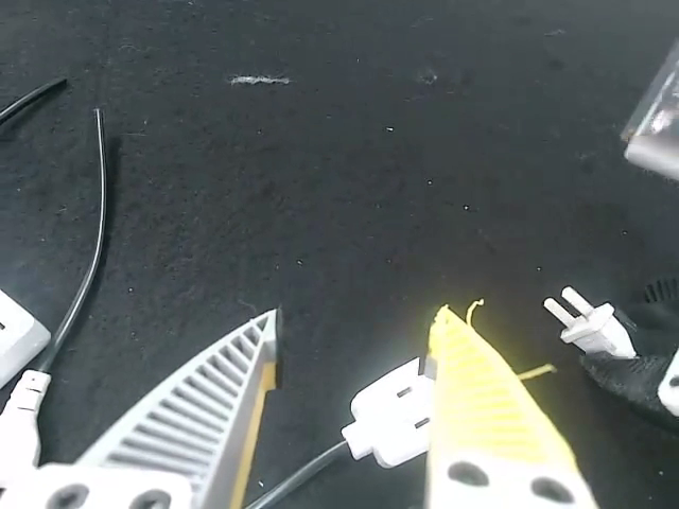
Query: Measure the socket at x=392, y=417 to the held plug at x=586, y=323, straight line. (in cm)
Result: 9.3 cm.
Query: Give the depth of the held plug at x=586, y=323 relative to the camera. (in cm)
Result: 19.9 cm.
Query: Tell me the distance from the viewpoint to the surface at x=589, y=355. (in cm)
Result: 20.1 cm.
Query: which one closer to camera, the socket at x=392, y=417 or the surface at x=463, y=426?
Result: The surface at x=463, y=426.
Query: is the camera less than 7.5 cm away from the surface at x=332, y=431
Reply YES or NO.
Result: NO.
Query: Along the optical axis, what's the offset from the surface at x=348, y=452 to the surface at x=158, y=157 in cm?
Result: 6.4 cm.
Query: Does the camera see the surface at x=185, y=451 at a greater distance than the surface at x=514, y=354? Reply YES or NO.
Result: NO.
